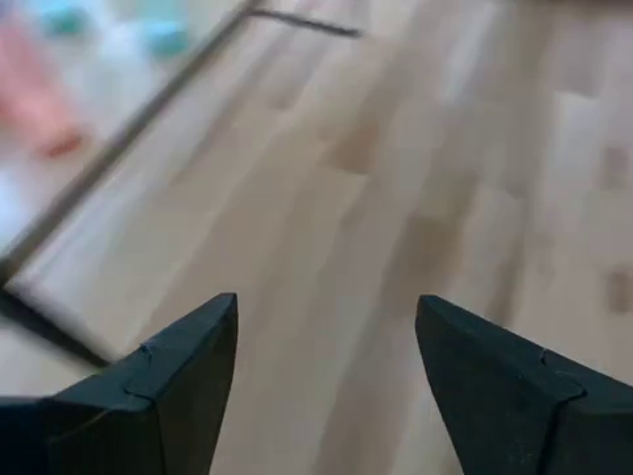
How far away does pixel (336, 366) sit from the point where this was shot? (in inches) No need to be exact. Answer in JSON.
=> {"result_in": 11}
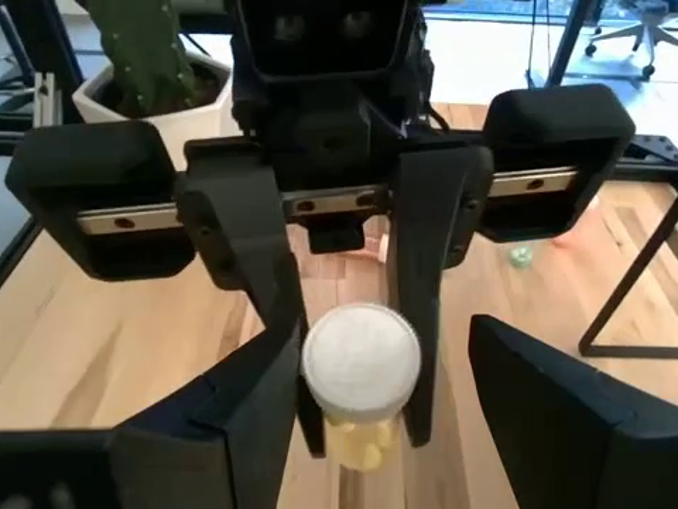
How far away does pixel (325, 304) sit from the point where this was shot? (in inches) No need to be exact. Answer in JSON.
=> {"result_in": 16}
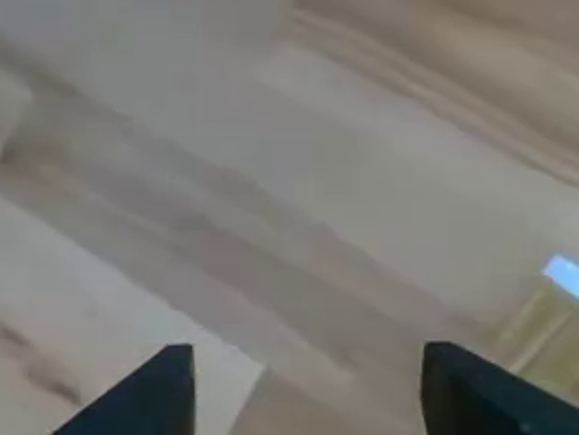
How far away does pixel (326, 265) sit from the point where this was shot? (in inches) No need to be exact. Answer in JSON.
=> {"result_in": 10}
